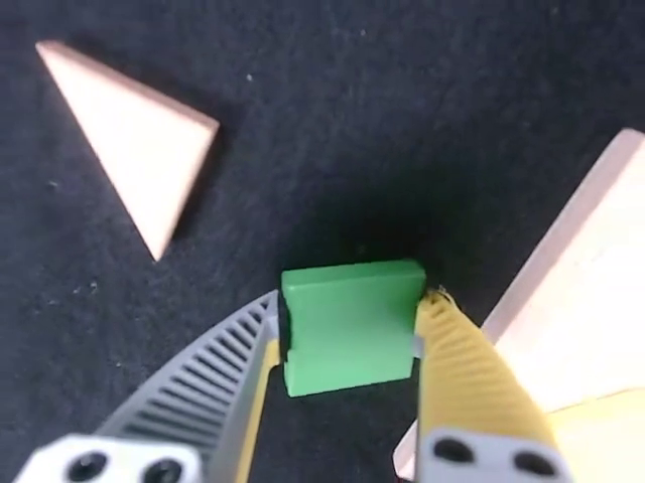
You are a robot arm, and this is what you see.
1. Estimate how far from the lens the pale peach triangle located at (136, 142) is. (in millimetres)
Approximately 93 mm.
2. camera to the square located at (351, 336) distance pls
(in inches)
4.5 in from the camera.
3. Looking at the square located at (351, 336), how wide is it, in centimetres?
Around 3.2 cm across.
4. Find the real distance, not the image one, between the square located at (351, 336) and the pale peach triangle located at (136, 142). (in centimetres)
Looks like 6.7 cm.
